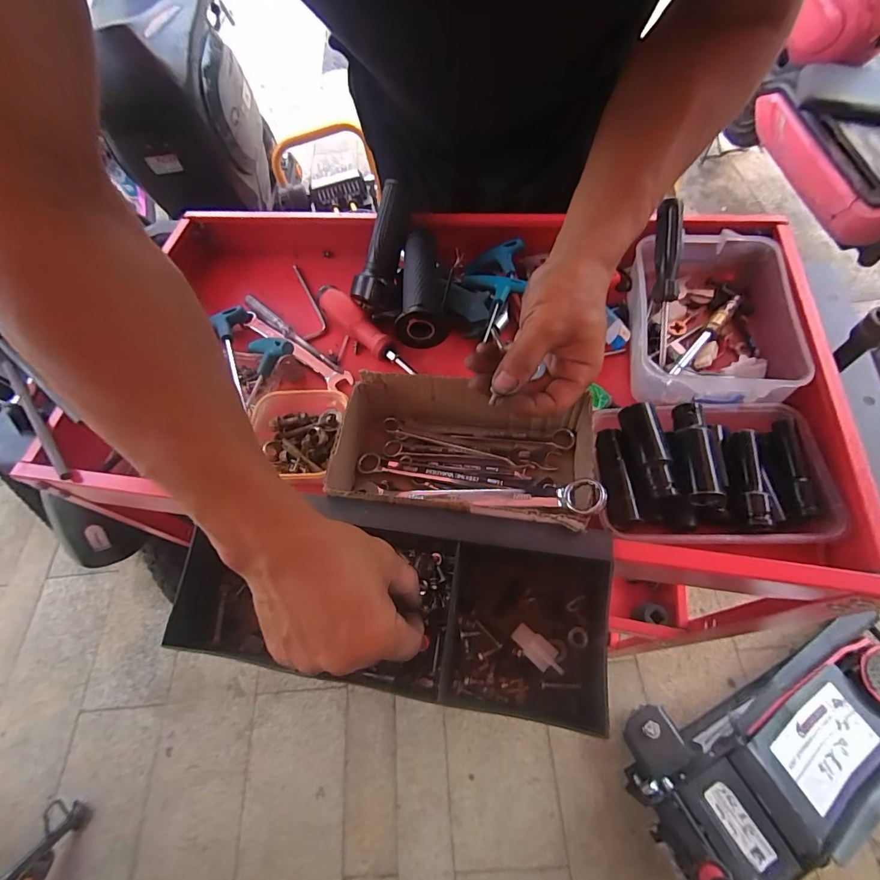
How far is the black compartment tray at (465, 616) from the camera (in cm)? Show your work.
Edge pixels: (187, 554), (606, 638)
Real span across the view: about 30.9 cm
Span in the image = sqrt((606 - 187)^2 + (638 - 554)^2) = 427 px
Focal length: about 430 px
Depth = focal length * real span / span in the image = 430 * 30.9 / 427 = 31.1 cm
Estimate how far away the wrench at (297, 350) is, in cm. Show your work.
Edge pixels: (247, 323), (349, 387)
Real span across the view: about 13.0 cm
Span in the image = sqrt((349 - 247)^2 + (387 - 323)^2) = 120 px
Depth = focal length * real span / span in the image = 430 * 13.0 / 120 = 46.6 cm
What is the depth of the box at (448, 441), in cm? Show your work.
Edge pixels: (332, 451), (605, 490)
Real span across the view: about 22.5 cm
Span in the image = sqrt((605 - 332)^2 + (490 - 451)^2) = 276 px
Depth = focal length * real span / span in the image = 430 * 22.5 / 276 = 35.1 cm
